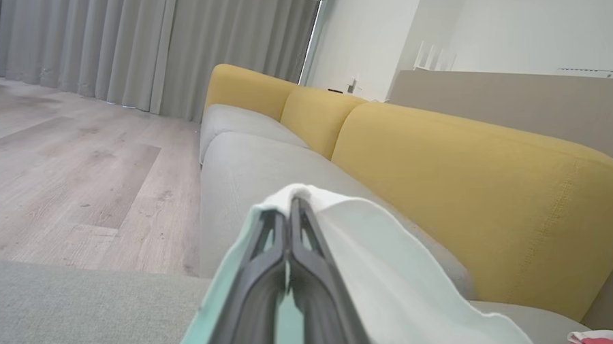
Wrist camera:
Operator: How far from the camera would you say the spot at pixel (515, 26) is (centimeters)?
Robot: 158 centimetres
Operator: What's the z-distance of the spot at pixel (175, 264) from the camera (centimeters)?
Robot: 99 centimetres
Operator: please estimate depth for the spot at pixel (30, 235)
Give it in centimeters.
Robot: 90 centimetres
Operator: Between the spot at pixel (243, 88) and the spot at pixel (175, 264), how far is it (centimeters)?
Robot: 198 centimetres
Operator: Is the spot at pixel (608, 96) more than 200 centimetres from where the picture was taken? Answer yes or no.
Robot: no
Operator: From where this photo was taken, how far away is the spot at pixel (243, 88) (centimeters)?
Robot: 271 centimetres
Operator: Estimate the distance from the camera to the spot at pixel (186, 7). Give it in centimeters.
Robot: 318 centimetres
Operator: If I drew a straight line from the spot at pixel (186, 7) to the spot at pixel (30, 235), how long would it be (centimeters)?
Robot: 292 centimetres
